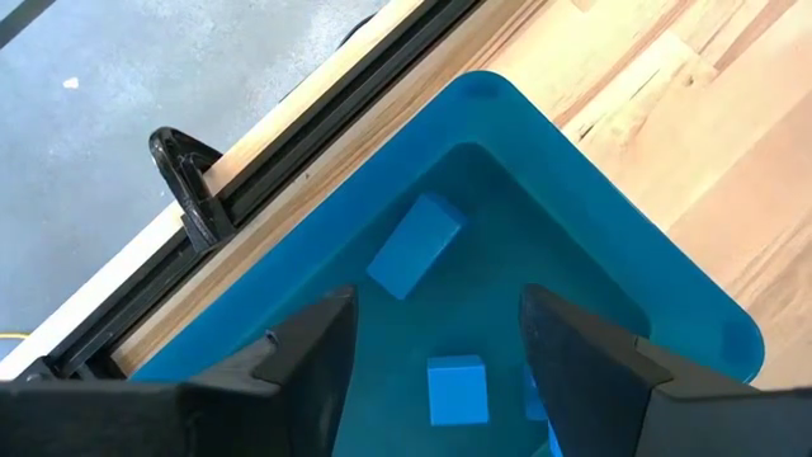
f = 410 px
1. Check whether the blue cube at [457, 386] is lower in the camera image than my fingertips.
yes
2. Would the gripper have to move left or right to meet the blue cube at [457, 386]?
right
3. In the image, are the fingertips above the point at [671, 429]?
yes
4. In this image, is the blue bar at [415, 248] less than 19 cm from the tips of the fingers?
yes
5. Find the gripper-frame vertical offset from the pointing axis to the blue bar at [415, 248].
down by 3.6 cm
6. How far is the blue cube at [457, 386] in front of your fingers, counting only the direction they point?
7.8 cm
